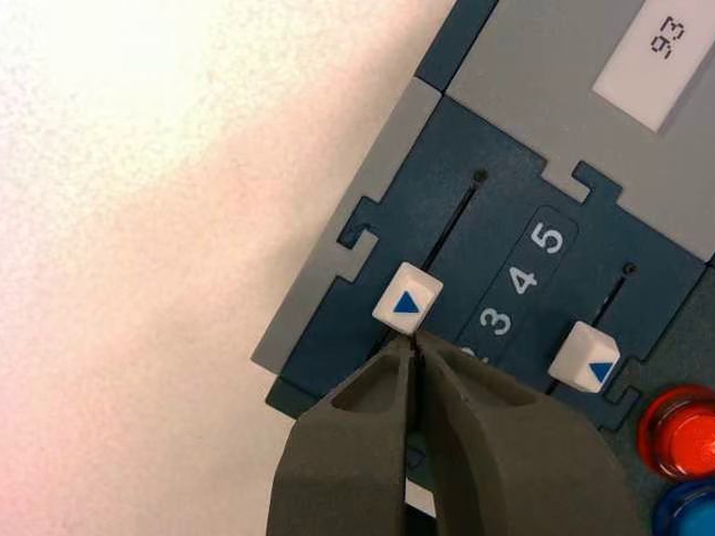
Q1. Which one's nearer, the surface at (x=600, y=345) or the surface at (x=69, y=478)?
A1. The surface at (x=600, y=345)

Q2. Depth to the surface at (x=53, y=125), please. Give it in cm. No need to be exact.
A2. 23 cm

Q3. Based on this photo, what's the distance between the surface at (x=600, y=345) and the surface at (x=69, y=478), in cm? No need to be exact.
A3. 26 cm

Q4. What's the z-distance of the surface at (x=627, y=332) from the camera, in cm? No need to be exact.
A4. 15 cm

Q5. Tell me how far into the scene the surface at (x=659, y=169) sits, measured from the camera. Give it in cm. No need to be exact.
A5. 14 cm

